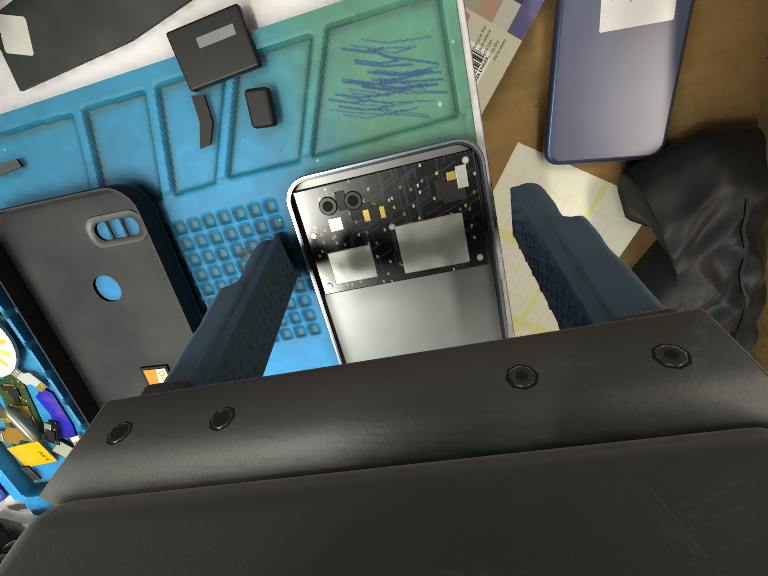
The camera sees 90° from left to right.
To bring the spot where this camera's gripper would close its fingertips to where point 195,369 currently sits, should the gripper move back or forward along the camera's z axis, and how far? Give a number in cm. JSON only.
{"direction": "back", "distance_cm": 5.3}

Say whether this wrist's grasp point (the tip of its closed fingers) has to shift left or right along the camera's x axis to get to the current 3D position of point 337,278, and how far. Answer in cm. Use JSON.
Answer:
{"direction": "left", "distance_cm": 2.3}

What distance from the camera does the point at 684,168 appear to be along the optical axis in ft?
0.756

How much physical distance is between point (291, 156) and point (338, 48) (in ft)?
0.134

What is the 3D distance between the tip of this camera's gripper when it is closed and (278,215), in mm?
48

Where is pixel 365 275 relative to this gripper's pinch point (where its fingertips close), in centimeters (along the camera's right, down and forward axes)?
(-1.2, 1.6, 0.5)

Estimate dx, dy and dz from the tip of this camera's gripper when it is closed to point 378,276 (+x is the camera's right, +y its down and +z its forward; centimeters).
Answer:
(-0.7, 1.6, 0.6)

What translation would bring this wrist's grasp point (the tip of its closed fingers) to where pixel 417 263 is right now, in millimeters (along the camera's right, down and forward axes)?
(9, 11, 1)

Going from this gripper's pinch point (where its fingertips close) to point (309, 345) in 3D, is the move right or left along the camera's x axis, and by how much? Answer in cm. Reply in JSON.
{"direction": "left", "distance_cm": 3.9}

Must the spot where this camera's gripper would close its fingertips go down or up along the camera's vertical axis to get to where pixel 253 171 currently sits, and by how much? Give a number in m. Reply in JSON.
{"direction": "up", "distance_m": 0.025}

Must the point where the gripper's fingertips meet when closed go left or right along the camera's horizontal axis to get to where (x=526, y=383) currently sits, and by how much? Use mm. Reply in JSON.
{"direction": "right", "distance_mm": 17}

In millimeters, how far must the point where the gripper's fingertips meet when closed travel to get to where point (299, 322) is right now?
62

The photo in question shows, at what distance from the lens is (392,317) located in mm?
167

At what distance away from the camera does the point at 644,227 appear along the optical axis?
276mm

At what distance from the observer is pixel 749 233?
0.755ft

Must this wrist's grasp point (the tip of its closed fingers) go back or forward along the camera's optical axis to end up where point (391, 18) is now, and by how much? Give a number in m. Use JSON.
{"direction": "back", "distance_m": 0.024}

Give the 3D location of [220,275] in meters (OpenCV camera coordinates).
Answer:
(-0.073, -0.006, 0.170)

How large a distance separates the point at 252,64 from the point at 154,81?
3.9cm

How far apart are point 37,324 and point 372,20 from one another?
19.7 centimetres

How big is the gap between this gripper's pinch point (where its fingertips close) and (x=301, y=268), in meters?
0.044
